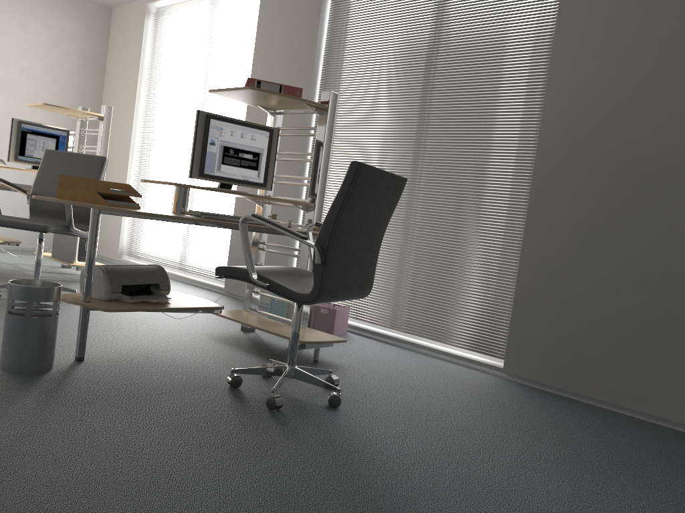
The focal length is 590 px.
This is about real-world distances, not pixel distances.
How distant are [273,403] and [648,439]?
174cm

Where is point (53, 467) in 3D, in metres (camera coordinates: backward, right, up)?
(-1.69, -0.82, -0.60)

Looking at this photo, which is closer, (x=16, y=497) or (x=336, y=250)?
(x=16, y=497)

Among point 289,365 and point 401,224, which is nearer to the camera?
point 289,365

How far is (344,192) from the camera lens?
2.32m

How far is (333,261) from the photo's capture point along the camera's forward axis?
7.86 feet

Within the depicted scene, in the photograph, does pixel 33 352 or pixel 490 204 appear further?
pixel 490 204

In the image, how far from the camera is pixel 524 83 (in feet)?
12.1

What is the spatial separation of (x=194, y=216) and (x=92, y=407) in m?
1.02

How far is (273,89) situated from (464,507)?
2.48m

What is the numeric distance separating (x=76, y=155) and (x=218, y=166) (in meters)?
1.59

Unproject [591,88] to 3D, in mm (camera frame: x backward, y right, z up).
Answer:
(-3348, 1407, 950)

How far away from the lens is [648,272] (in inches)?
122

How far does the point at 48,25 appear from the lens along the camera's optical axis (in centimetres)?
664

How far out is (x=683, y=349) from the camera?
299cm

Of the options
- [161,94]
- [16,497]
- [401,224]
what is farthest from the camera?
[161,94]

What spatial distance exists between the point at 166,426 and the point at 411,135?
2.82 meters

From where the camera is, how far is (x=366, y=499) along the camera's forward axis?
175cm

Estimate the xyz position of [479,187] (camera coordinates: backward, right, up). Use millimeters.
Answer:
(-3866, 896, 451)

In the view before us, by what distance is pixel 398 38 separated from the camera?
4.36m

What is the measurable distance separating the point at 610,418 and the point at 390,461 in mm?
1523

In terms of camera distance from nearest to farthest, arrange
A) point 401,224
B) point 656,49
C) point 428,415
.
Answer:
point 428,415 < point 656,49 < point 401,224

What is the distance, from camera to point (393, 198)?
2665 mm
